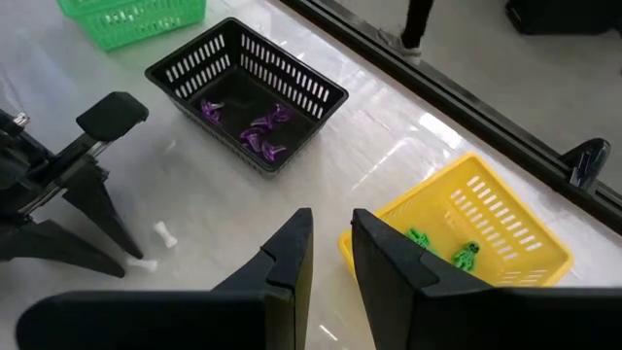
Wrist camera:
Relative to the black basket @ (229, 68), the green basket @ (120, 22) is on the left in the image.
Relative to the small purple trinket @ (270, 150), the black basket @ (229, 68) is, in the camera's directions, 5 centimetres to the left, 9 centimetres up and 4 centimetres forward.
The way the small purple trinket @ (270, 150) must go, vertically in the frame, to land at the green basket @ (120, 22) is up.
